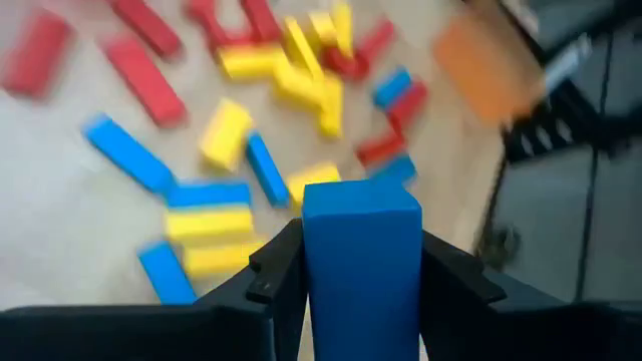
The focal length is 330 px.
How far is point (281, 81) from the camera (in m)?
0.35
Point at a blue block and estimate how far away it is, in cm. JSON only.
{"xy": [362, 214], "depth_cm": 7.8}
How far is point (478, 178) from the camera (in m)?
0.51
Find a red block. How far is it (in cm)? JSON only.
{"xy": [130, 60], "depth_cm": 30.2}
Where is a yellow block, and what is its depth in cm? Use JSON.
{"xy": [231, 123], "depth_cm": 31.7}
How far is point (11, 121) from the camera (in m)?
0.26
